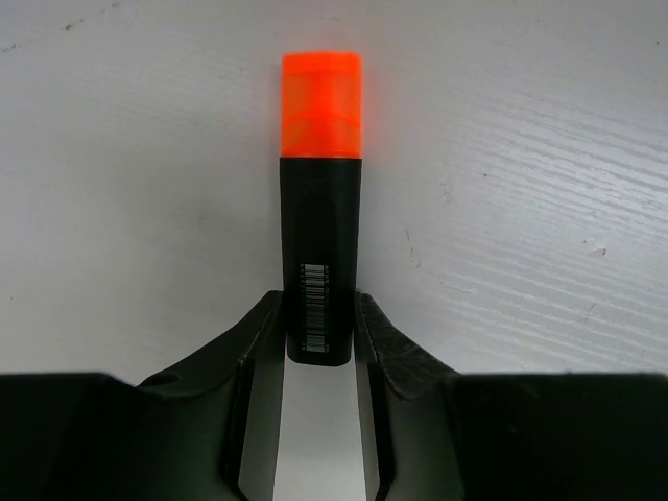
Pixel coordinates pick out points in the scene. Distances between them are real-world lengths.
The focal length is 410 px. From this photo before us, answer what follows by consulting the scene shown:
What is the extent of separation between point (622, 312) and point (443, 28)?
0.114 meters

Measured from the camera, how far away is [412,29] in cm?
13.4

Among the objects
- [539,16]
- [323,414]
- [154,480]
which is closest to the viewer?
[154,480]

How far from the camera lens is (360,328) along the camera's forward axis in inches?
4.36

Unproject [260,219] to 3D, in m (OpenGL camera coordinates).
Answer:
(-0.029, 0.014, -0.152)

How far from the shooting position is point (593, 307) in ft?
0.462

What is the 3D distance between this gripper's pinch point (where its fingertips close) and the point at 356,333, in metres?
0.025

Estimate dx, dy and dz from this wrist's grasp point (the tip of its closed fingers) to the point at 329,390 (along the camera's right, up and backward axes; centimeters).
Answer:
(0.3, -3.7, -1.1)

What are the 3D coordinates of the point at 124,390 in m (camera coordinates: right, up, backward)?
(-0.021, -0.013, -0.040)

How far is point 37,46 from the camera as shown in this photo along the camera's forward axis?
15.3cm

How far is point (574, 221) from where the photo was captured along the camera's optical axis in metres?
0.137

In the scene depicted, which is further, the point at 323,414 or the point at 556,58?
the point at 323,414

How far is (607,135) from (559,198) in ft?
0.080

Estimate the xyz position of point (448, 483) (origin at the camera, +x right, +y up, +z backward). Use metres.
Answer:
(0.010, -0.019, -0.035)

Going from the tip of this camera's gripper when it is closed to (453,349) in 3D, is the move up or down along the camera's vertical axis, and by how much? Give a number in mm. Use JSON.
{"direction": "down", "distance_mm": 18}

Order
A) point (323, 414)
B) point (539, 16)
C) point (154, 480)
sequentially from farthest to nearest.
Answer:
point (323, 414) → point (539, 16) → point (154, 480)

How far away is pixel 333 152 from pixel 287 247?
3.5 centimetres

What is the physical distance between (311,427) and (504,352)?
81 millimetres

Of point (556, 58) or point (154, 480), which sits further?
point (556, 58)

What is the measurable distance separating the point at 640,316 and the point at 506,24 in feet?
0.354

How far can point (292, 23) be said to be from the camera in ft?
0.455

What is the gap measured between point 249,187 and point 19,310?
0.119 meters

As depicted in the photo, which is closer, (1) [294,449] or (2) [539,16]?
(2) [539,16]

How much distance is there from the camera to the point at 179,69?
0.482 feet

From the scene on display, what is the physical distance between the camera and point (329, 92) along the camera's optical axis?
125mm

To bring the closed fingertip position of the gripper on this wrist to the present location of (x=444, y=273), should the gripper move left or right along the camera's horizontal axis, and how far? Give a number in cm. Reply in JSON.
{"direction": "right", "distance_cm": 4.4}

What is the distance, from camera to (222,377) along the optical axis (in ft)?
0.242
